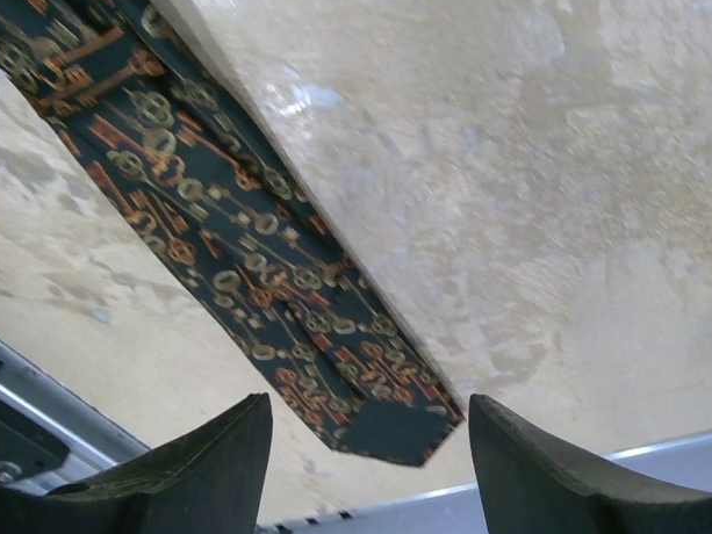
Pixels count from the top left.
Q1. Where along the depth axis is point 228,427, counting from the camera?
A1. About 10.3 cm.

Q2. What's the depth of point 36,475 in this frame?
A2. 30.9 cm, roughly.

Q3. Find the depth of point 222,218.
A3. It's roughly 18.8 cm from the lens.

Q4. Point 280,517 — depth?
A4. Roughly 35.7 cm.

